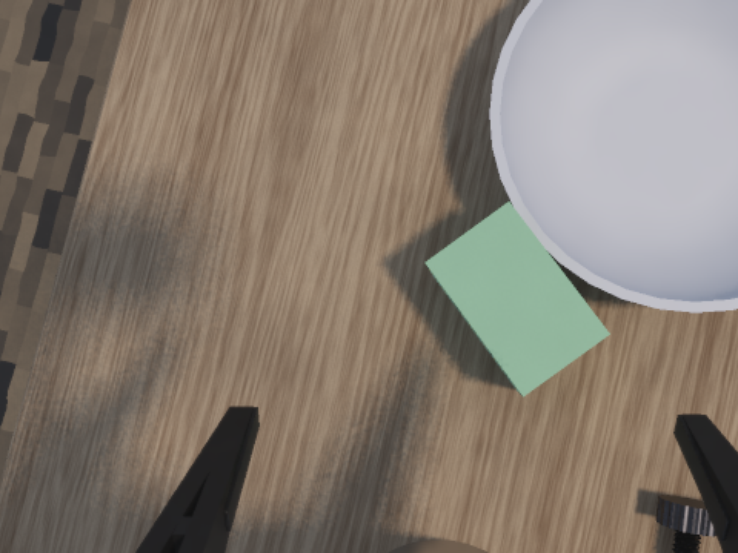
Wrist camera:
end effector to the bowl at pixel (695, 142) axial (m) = 0.14
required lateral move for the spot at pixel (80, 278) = left
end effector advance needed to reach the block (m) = 0.08
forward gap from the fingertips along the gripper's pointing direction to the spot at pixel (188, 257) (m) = 0.13
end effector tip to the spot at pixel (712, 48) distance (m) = 0.18
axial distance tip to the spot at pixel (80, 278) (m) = 0.13
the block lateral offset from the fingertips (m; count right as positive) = 0.02
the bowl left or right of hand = right
